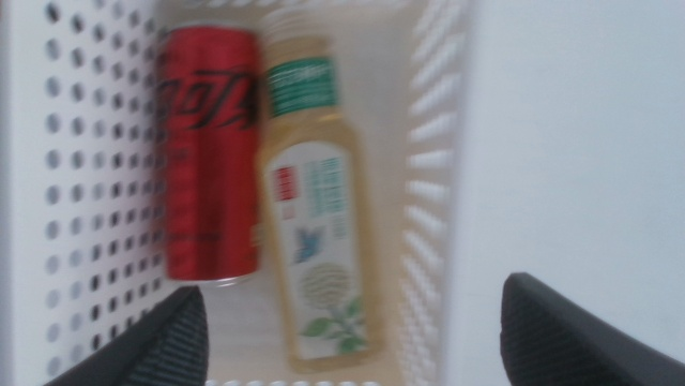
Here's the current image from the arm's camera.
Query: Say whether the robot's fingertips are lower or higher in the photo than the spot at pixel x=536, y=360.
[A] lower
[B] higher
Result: [B]
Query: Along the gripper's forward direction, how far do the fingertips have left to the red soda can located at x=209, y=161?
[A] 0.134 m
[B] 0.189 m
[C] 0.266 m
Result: [A]
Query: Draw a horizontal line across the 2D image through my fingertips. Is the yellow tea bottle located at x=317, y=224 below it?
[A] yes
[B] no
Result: [B]
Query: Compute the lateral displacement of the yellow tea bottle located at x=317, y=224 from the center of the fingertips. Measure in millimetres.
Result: left 16 mm
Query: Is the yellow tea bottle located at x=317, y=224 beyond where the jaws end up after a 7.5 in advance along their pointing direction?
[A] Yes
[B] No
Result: [B]
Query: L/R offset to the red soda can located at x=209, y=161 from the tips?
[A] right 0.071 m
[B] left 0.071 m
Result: [B]
